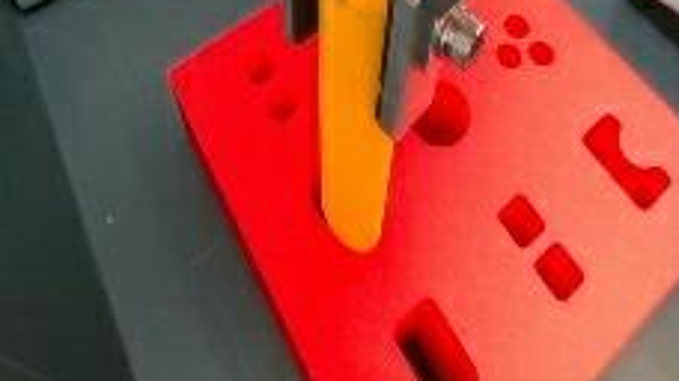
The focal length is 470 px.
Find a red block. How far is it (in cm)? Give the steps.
Pixel: (546, 200)
Edges: (276, 311), (674, 116)
Size in the image = √((674 - 276)² + (311 - 116)²) = 443 px
Actual size ≈ 23.3 cm
Depth = focal length · actual size / size in the image = 470 · 23.3 / 443 = 24.7 cm
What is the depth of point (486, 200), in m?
0.238
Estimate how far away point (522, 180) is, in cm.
24.3
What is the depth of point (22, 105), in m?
0.297
